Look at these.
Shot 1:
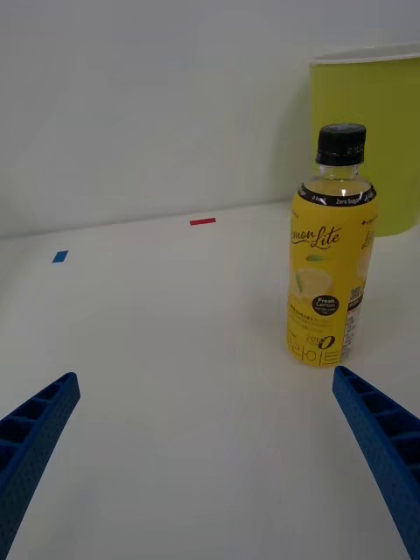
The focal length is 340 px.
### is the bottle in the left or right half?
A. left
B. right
B. right

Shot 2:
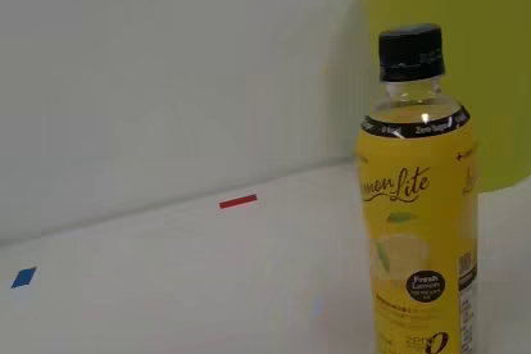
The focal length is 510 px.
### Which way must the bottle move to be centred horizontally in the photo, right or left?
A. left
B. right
A. left

